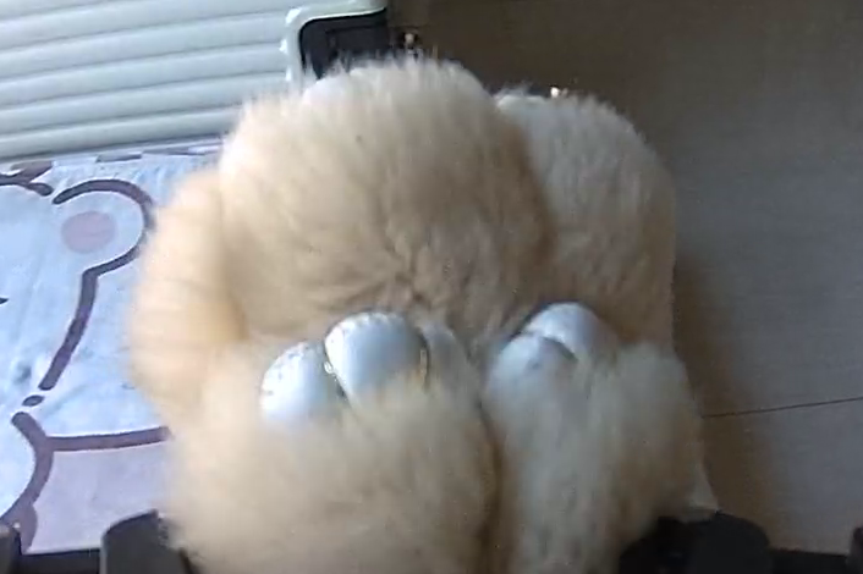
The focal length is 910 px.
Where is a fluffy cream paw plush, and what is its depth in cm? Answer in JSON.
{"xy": [419, 387], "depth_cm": 9.6}
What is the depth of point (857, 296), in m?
0.778
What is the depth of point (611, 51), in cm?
116.2
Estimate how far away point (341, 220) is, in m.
0.109
